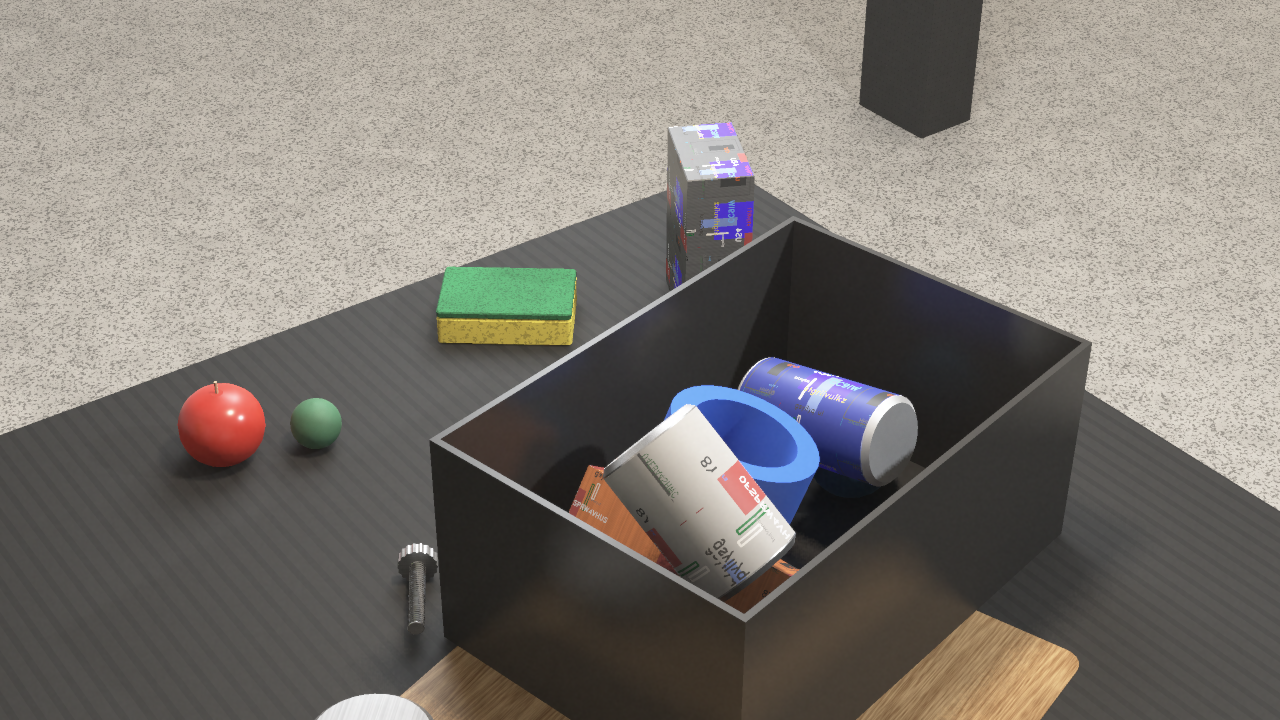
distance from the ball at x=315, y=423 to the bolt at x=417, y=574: 0.19 meters
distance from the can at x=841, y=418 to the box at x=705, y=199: 0.29 meters
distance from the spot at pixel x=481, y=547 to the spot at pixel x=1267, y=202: 2.68 meters
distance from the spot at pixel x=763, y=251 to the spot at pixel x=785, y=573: 0.30 meters
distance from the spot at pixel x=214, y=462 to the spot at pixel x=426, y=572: 0.21 meters
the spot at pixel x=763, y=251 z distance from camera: 1.45 meters
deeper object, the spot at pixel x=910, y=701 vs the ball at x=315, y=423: The ball at x=315, y=423
